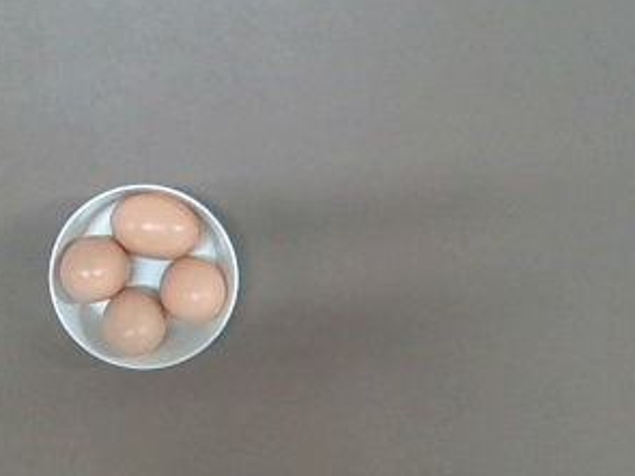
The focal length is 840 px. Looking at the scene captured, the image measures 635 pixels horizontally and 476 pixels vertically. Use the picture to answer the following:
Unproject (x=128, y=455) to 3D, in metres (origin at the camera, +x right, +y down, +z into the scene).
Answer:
(-0.134, 0.154, 0.578)

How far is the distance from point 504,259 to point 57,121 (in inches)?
12.44

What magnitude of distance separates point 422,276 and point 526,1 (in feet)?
0.63

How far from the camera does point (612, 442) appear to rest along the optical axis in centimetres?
62.4

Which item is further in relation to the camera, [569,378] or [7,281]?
[569,378]

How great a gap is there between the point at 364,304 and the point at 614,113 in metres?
0.21

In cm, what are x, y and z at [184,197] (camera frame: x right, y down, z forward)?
(-8.5, -2.6, 52.1)

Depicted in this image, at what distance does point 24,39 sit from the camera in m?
0.52

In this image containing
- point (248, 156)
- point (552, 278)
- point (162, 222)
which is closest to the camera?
point (162, 222)

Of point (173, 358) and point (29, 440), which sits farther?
point (29, 440)

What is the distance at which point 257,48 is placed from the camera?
542 mm

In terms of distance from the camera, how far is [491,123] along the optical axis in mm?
573

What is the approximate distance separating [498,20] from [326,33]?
11.2 centimetres

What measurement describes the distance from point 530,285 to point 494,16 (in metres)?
0.18

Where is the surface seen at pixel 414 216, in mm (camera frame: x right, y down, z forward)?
(63, -15, 577)

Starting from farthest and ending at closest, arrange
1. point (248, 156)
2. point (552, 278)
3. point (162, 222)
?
point (552, 278), point (248, 156), point (162, 222)

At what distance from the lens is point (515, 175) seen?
1.907 feet

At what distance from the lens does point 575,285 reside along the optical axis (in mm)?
601

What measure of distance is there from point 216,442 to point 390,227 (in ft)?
0.64

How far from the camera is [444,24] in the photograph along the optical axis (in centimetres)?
55.7

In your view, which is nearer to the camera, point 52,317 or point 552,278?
point 52,317

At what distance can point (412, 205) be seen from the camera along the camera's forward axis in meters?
0.58

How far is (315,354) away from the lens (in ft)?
1.92
